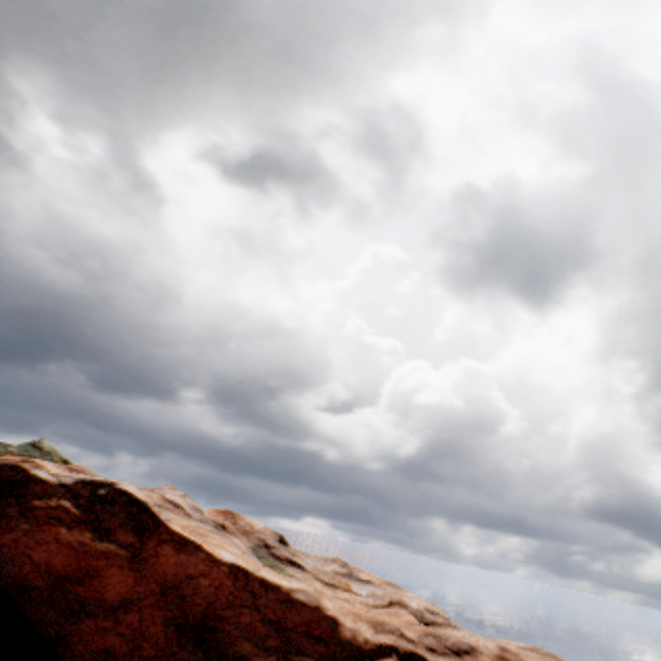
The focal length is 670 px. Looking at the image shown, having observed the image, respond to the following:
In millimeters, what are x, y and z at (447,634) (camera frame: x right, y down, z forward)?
(7690, 20556, 41242)

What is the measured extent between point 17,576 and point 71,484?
17.5 feet

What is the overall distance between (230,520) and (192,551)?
18.7m

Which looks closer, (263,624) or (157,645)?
(157,645)

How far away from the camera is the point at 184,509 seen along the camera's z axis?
48.0 metres

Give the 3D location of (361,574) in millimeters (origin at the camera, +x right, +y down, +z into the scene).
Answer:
(2750, 21544, 55763)

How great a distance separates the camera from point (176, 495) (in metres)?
49.1

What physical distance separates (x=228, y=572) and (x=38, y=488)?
10953mm

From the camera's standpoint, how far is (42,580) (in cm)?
3447

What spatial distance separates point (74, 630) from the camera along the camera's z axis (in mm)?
32992

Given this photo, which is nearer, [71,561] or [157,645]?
[157,645]

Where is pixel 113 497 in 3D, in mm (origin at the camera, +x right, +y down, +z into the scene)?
(-11023, 9229, 36902)

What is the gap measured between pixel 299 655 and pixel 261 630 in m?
2.49

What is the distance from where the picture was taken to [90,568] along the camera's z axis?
34.9 meters

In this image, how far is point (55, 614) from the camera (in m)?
33.6

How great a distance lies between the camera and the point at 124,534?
3580 centimetres

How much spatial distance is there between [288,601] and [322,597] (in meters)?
2.15

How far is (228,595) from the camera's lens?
3452cm

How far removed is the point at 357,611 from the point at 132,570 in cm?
1386

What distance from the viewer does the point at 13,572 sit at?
114 feet
